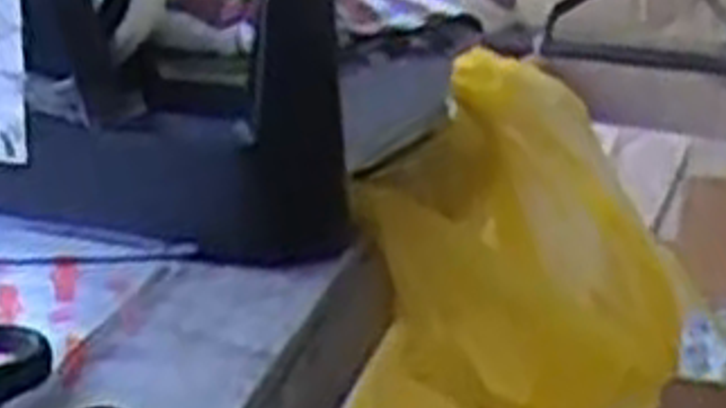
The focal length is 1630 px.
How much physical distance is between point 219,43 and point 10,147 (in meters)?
0.082

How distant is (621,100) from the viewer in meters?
1.920

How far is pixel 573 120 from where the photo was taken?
762 millimetres

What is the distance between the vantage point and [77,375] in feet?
1.571

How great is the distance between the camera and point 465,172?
69.0cm

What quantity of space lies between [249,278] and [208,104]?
0.074m

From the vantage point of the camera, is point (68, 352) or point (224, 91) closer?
point (68, 352)

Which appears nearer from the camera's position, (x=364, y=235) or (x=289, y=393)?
(x=289, y=393)

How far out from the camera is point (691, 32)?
2.434m

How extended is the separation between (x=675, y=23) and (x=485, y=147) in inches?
68.74

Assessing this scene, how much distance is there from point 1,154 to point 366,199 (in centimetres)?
13.3

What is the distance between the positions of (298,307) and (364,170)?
0.331 feet

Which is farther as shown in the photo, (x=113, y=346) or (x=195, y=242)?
(x=195, y=242)

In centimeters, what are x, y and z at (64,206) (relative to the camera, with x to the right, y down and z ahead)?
(-10.2, 0.1, 55.9)

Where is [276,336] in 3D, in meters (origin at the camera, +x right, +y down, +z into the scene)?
(-0.027, 0.042, 0.513)

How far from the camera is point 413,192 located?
63.2 centimetres

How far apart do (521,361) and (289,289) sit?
4.98 inches

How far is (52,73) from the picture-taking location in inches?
21.58

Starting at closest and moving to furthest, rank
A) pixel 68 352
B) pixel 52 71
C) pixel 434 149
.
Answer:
1. pixel 68 352
2. pixel 52 71
3. pixel 434 149

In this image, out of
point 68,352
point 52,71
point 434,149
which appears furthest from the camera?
point 434,149

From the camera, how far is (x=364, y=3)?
2.047 ft

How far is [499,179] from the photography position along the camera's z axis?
70.7cm

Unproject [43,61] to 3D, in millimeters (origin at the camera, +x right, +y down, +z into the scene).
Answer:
(-107, -48, 547)
